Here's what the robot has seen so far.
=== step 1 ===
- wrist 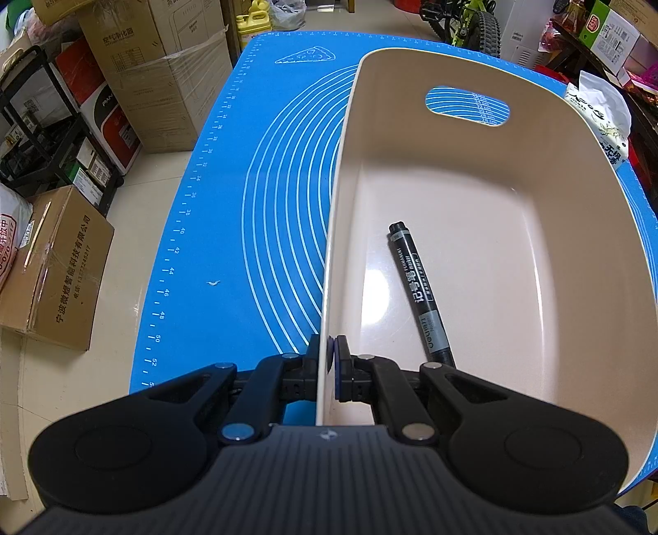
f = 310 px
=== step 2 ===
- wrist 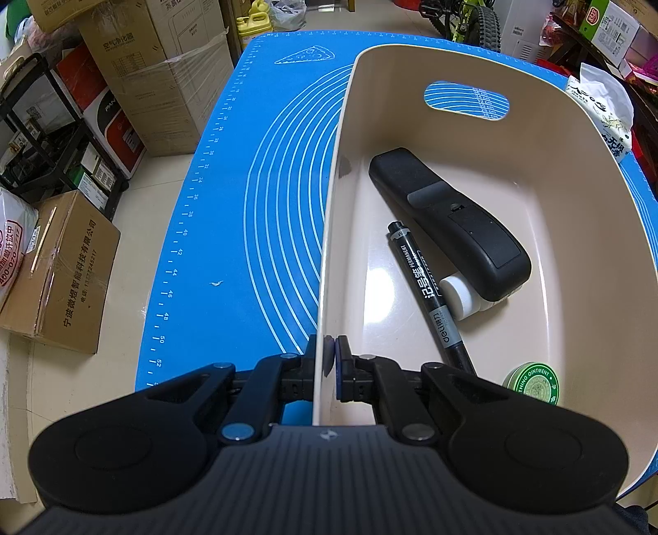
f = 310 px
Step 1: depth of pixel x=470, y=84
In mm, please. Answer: 203
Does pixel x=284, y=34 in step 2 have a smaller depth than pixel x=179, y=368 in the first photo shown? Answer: No.
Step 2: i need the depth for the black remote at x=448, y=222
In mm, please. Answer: 204
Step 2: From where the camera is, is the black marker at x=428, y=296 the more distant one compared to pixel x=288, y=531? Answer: Yes.
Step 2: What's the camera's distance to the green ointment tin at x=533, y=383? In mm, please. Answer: 177
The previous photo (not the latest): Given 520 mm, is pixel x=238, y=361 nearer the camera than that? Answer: Yes.
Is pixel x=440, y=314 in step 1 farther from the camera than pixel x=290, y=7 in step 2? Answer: No.
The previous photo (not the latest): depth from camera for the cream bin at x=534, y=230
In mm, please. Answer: 253
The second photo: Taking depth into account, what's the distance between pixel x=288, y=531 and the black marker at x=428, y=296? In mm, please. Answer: 198
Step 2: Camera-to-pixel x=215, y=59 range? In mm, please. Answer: 786
